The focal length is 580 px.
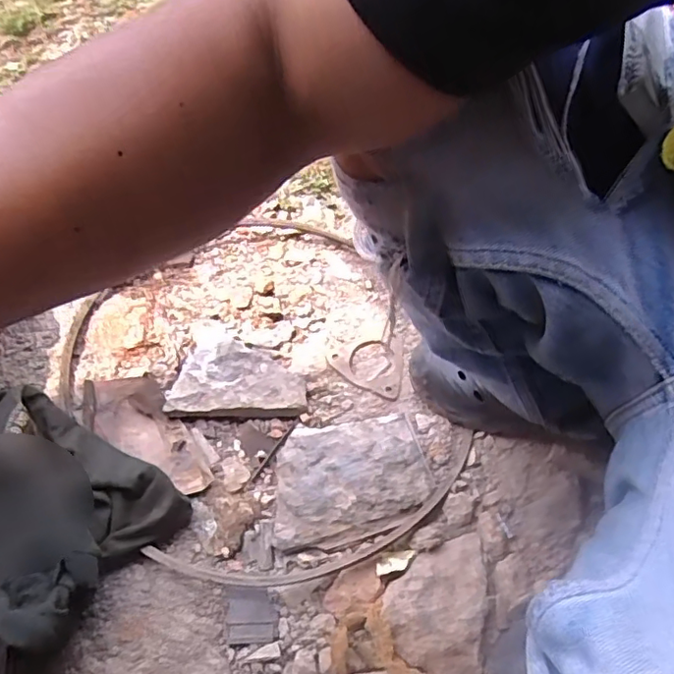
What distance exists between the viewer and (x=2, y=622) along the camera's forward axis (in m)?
0.448

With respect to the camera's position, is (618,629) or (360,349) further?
(360,349)

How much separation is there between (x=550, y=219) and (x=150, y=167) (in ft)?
0.589

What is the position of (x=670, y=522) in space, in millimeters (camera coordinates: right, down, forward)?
(134, 74, 220)

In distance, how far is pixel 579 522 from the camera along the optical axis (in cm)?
56.2

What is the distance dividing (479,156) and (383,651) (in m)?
0.432

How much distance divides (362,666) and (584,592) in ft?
1.174

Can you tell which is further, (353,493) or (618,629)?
(353,493)

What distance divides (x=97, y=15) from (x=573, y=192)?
4.115ft

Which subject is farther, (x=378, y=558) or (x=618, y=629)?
(x=378, y=558)

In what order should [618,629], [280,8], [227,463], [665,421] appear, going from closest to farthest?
[618,629]
[280,8]
[665,421]
[227,463]

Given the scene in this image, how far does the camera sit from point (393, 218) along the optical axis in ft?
1.061

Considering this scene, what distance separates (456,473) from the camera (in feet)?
1.989

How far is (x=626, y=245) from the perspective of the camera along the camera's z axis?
0.877 feet

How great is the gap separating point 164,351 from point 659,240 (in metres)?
0.546

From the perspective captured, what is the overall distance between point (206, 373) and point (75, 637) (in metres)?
0.275

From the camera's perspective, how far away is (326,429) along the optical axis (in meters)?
0.628

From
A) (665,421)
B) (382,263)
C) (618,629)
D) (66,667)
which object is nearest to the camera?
(618,629)

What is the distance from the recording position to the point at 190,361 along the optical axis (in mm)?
668

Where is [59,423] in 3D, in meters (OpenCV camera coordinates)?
(-0.269, 0.086, 0.579)

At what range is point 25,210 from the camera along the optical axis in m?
0.210

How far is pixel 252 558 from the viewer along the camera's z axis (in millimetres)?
567

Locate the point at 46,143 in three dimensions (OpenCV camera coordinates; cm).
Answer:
(-10.0, -6.7, 21.1)
